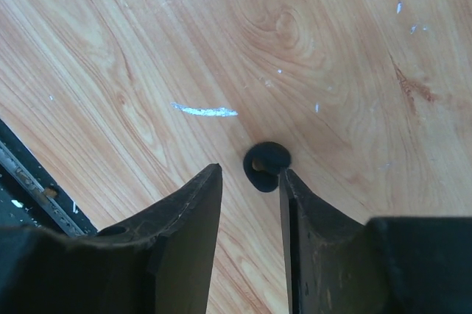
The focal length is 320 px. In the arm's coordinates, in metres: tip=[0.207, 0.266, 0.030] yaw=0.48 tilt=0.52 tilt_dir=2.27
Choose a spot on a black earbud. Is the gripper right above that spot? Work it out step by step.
Black earbud: at (268, 156)
Where the gripper would land: (254, 159)
Gap right in the picture: about 0.008 m
Gap up in the picture: about 0.003 m
Picture right, in the arm's axes = (cos(yaw), sin(yaw)) = (cos(0.48), sin(0.48)) = (0.887, 0.462)
Picture up, in the arm's axes = (-sin(yaw), cos(yaw)) = (-0.462, 0.887)
Move = gap right * picture right + gap up * picture up = 0.008 * (0.887, 0.462) + 0.003 * (-0.462, 0.887) = (0.006, 0.006) m
Target = tip + move = (0.207, 0.266) + (0.006, 0.006) = (0.213, 0.272) m
Length of the move = sqrt(0.006^2 + 0.006^2) = 0.008 m
Lined up (within 0.02 m)? 0.008 < 0.02, so yes
